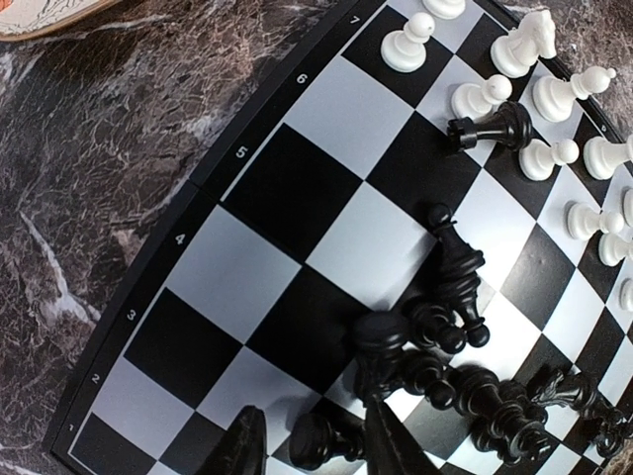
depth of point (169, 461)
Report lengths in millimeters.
Approx. 103 millimeters.

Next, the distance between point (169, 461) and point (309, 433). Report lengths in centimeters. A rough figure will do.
Approx. 6 centimeters.

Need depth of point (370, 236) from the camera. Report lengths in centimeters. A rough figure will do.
Approx. 11 centimeters.

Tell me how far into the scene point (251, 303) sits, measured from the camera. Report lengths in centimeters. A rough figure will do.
Approx. 10 centimeters.

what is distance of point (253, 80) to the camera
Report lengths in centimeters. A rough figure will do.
Approx. 12 centimeters.

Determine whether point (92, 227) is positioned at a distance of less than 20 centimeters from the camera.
Yes.

